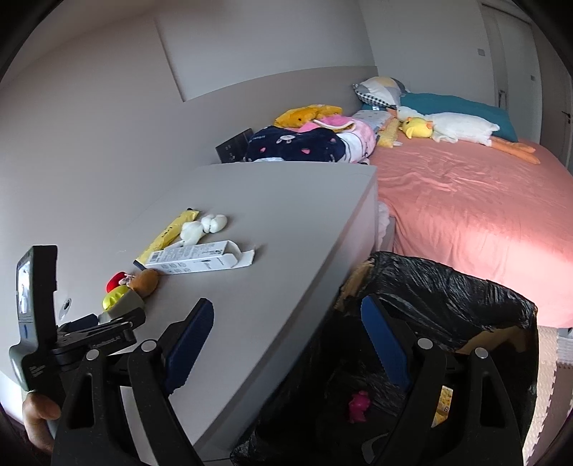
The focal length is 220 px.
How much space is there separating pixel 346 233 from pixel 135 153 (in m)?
0.524

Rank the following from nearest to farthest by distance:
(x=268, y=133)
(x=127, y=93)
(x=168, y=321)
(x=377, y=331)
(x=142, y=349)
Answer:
(x=142, y=349) → (x=377, y=331) → (x=168, y=321) → (x=127, y=93) → (x=268, y=133)

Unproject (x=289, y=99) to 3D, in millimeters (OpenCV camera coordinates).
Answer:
(5, -635, 827)

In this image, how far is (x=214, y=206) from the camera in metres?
0.389

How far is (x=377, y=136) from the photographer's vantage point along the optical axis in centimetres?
106.1

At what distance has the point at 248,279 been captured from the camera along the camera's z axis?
239 millimetres

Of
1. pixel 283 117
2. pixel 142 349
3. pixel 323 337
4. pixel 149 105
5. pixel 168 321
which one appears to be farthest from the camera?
pixel 283 117

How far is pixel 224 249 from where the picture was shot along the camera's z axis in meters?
0.246

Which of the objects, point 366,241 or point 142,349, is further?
point 366,241

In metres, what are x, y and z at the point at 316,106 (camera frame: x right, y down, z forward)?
(0.123, -0.589, 0.816)

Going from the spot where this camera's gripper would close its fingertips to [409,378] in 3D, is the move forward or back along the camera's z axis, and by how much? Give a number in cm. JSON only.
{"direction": "back", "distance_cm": 7.0}

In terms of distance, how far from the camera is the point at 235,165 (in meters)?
0.532

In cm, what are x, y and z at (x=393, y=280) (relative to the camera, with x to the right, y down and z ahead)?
(16.7, 6.1, 31.9)

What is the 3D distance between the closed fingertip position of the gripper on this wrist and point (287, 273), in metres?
0.102

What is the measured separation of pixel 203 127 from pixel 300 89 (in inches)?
23.33

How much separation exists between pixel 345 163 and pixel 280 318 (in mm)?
308

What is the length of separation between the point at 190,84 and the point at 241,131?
0.254 metres

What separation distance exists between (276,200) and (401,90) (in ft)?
6.197

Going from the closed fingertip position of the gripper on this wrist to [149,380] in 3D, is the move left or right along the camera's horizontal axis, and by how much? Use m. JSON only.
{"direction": "left", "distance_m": 0.047}

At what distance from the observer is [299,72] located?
2.747ft

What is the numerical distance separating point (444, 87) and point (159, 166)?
2.901 meters

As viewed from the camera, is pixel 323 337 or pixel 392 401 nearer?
pixel 323 337

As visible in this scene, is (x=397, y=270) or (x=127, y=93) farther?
(x=127, y=93)

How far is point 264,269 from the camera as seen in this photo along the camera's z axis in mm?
243

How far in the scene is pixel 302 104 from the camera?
3.004ft

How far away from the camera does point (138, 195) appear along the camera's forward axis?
460 millimetres

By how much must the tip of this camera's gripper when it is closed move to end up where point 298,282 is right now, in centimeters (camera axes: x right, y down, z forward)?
(0.9, 0.4, 9.0)
